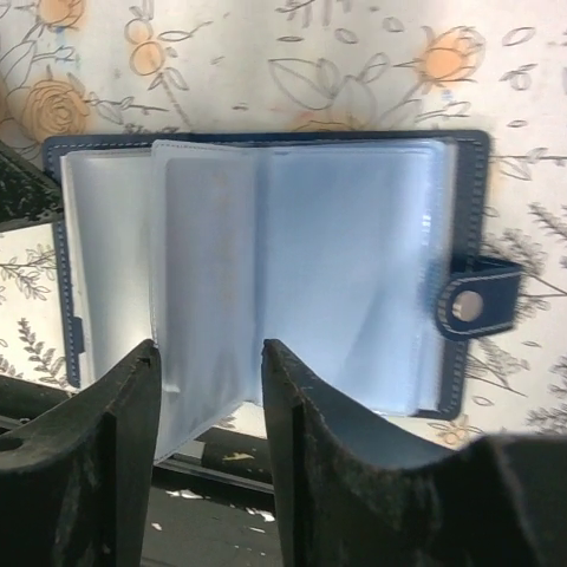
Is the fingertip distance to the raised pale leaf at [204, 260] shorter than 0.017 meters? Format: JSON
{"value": false}
